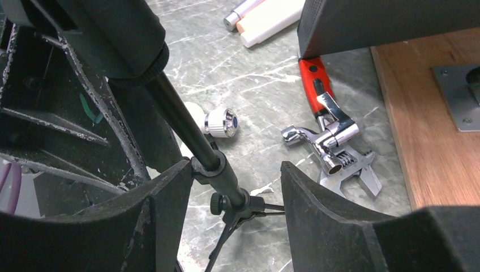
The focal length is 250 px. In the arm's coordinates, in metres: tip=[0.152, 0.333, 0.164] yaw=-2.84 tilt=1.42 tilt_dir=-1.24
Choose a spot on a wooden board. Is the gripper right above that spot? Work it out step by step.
Wooden board: pixel (438, 150)
Where the gripper would land: (255, 206)
Offset right in the picture: about 0.203 m
Offset up in the picture: about 0.067 m
Picture right, in the arm's axes = (cos(yaw), sin(yaw)) = (cos(-2.84), sin(-2.84)) = (-0.955, -0.297)
Picture up, in the arm's axes = (-sin(yaw), cos(yaw)) = (0.297, -0.955)
Move = offset right * picture right + offset up * picture up = 0.203 * (-0.955, -0.297) + 0.067 * (0.297, -0.955) = (-0.174, -0.124) m
Target = tip + move = (0.152, 0.333) + (-0.174, -0.124) = (-0.022, 0.209) m
Length of the move = sqrt((-0.174)^2 + (-0.124)^2) = 0.214 m
Lined up (within 0.02 m)? 0.214 >= 0.02, so no
